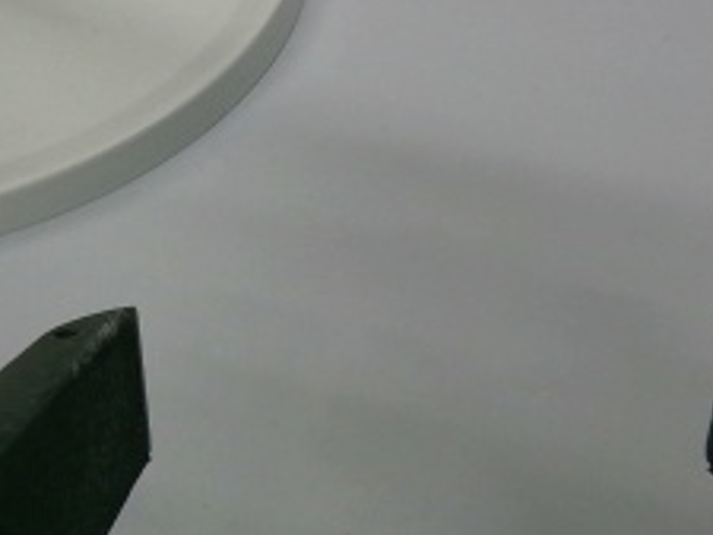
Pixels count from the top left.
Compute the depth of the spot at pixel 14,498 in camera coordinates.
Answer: around 6.4 centimeters
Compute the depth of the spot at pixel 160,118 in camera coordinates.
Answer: around 16.5 centimeters
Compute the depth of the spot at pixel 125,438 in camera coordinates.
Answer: around 8.6 centimeters
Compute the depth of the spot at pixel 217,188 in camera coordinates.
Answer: around 16.4 centimeters
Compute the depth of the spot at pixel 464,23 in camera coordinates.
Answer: around 19.7 centimeters
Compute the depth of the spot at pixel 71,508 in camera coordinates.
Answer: around 7.4 centimeters
